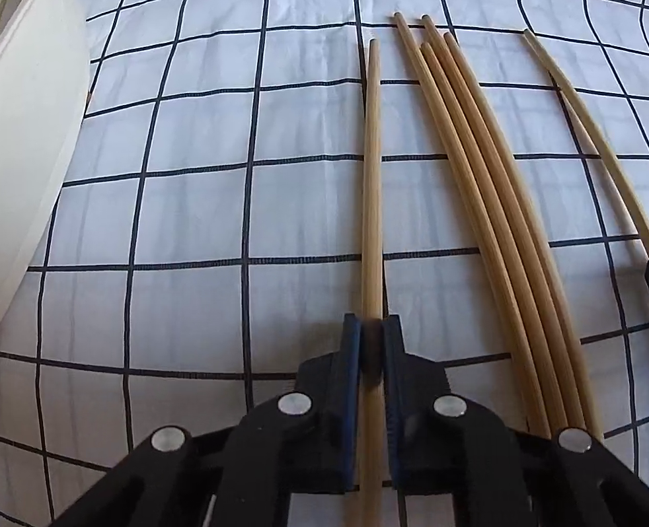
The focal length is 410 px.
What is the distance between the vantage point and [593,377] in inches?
4.82

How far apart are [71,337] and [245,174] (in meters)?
0.097

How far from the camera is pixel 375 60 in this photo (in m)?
0.163

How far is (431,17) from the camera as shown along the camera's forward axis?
0.568 feet

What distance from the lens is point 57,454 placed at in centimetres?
12.4

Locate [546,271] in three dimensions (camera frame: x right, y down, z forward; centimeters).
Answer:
(8.0, 0.4, 13.2)

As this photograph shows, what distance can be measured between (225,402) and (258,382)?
0.045 feet

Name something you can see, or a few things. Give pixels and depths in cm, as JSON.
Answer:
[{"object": "checked cloth", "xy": [213, 192], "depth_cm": 15.0}]

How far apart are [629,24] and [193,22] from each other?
262 millimetres

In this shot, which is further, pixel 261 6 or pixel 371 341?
pixel 261 6

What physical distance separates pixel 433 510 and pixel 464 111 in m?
0.155

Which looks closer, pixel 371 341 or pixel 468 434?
pixel 468 434

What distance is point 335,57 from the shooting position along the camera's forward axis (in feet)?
0.548

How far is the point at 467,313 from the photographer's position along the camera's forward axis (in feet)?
0.434

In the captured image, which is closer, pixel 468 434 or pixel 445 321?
pixel 468 434

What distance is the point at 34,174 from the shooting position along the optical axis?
121 mm

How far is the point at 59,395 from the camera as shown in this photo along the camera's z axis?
0.131 metres

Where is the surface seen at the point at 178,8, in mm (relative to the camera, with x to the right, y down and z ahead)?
(-85, -136, 181)
